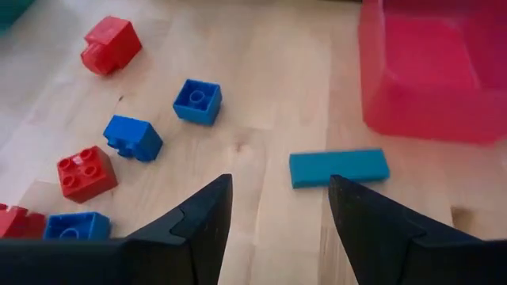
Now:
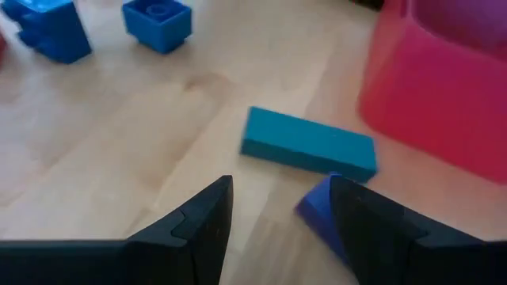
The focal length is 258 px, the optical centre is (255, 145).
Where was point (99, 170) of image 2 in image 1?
hidden
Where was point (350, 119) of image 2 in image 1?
[361, 131]
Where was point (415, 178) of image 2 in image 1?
[419, 164]
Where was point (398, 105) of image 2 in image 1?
[394, 119]
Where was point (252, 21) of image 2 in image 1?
[259, 63]
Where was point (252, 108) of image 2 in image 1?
[290, 156]
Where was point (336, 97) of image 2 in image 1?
[345, 114]
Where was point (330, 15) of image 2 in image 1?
[318, 27]
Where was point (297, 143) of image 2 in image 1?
[330, 172]
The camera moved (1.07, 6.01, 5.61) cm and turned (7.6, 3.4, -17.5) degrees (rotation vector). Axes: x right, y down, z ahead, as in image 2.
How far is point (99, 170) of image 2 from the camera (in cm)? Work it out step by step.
Match in image 1: hidden, so can't triangulate
Depth by eye ~ 11.9 cm
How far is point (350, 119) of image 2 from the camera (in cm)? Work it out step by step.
Match in image 1: (361, 131)
Lens distortion: small
With the camera's turn undone = (361, 131) rotated by (-7.6, -3.4, 17.5) degrees = (339, 195)
Disparity in y = 195 - 119 = 76 px
Pixels from centre = 195 - 145 = 50 px
Depth = (focal length * move down - pixels from centre * move ahead) / disparity = (258 * 6.01 - 50 * 5.61) / 76 = (1550.58 - 280.5) / 76 = 1270.08 / 76 = 16.7 cm
